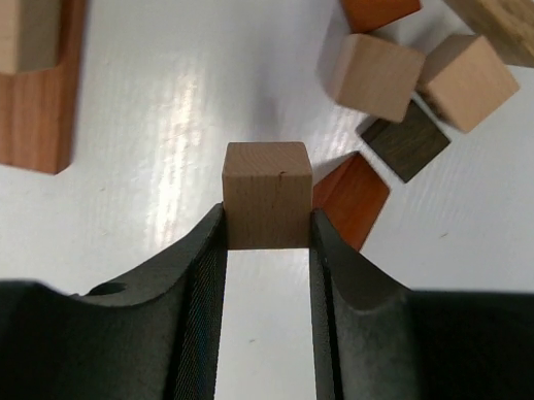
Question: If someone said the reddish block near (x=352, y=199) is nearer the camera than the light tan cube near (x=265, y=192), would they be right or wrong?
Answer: wrong

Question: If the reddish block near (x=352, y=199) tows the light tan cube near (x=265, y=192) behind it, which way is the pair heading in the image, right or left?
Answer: right

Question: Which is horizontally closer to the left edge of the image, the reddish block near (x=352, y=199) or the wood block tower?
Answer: the wood block tower

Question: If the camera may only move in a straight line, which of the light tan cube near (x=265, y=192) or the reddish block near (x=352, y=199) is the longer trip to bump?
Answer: the reddish block

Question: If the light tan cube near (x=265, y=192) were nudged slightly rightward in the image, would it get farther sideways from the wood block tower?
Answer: yes

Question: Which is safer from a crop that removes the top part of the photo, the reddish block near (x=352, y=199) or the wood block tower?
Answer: the reddish block

